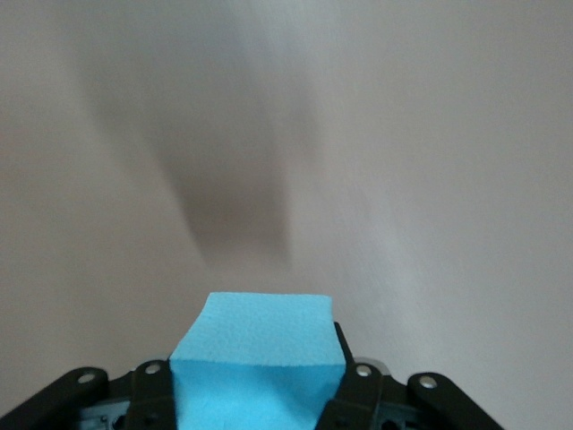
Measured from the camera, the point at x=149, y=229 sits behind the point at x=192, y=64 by 3.3cm.
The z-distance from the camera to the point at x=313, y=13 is 20.5cm.
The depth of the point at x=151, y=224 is 24.8cm.
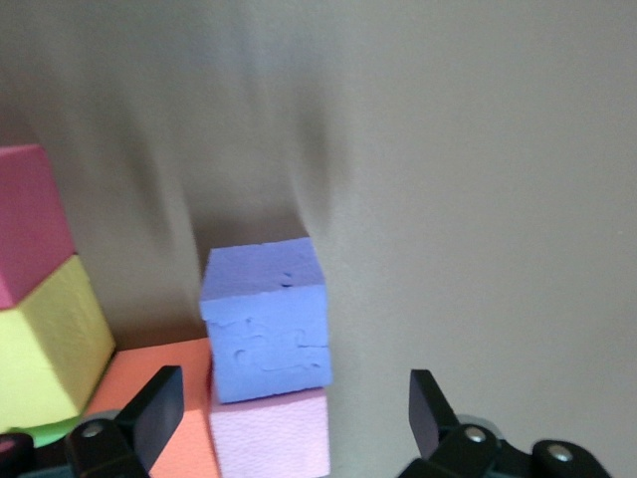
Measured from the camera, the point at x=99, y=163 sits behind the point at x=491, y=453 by 10.1cm.
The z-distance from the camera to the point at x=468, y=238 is 25.1cm.
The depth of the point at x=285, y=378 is 18.3cm.
